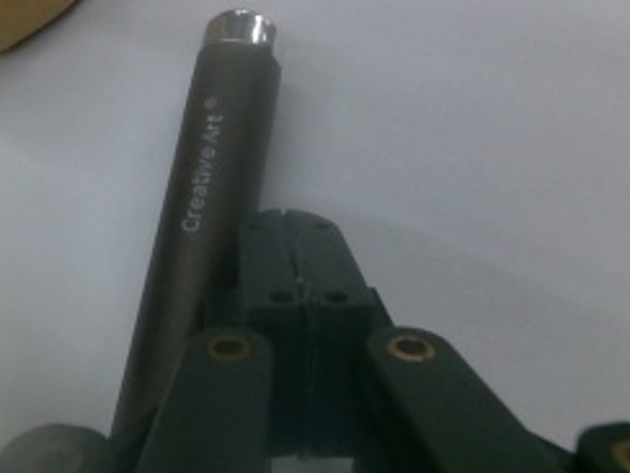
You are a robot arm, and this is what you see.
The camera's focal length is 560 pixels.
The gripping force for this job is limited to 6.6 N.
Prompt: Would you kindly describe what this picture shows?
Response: The picture shows a dark gripper with its jaws closed beside a dark, metal-ended cylinder printed with "Creative Art" on a pale surface.

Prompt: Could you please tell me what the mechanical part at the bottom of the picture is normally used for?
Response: Grasping and holding objects

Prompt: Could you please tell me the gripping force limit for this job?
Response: The gripping force limit for this job is 6.6 N.

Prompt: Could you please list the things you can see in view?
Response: I can see a dark cylinder with a shiny metal end, a dark jointed gripper, and the edge of a tan item on a pale surface.

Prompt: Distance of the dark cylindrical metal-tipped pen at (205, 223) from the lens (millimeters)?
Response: Maybe 86 millimeters.

